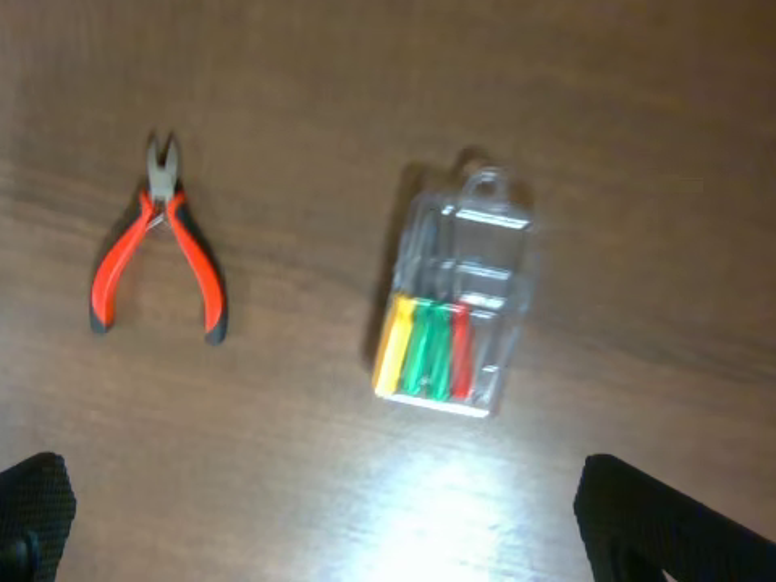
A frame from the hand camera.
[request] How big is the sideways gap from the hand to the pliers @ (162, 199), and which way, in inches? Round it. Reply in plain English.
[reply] The left/right gap between the gripper fingers and the pliers @ (162, 199) measures 3 inches left.
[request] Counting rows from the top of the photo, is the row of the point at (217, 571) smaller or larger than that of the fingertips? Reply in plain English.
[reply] The row number is larger for the point at (217, 571).
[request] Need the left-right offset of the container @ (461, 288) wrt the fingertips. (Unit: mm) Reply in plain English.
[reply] The arm's lateral step to align the jaws with the container @ (461, 288) is 74 millimeters right.
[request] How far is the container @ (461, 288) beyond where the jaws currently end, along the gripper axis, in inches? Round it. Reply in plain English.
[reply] Along the gripper's pointing direction, the container @ (461, 288) lies ahead of the fingertips by 7 inches.
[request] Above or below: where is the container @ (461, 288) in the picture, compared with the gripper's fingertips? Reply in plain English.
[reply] In the picture, the container @ (461, 288) is above the gripper's fingertips.
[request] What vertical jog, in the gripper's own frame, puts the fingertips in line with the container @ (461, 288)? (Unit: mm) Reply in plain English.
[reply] The TCP, moving up or down in the tool frame to center on the container @ (461, 288), needs to go 47 millimeters down.
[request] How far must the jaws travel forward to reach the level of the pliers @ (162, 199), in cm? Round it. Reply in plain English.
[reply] The remaining forward travel before the fingers are even with the pliers @ (162, 199) is 20 centimeters.
